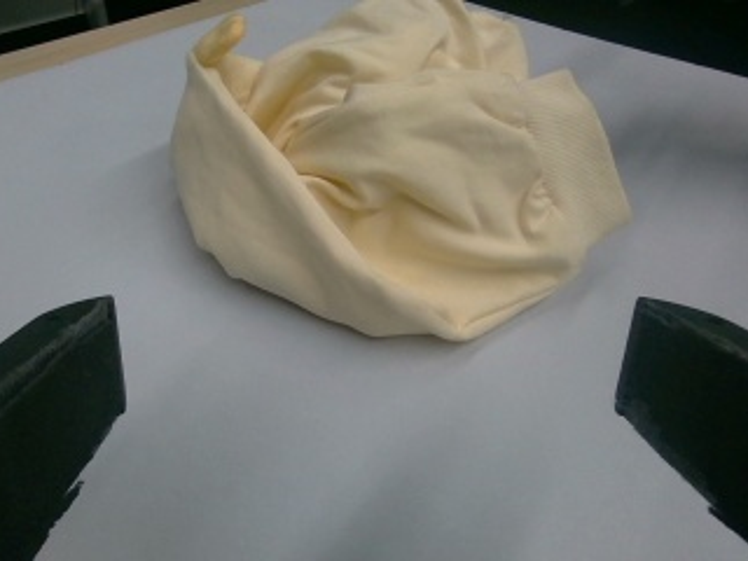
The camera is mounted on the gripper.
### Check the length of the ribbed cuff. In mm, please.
about 75mm

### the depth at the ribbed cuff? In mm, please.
about 224mm

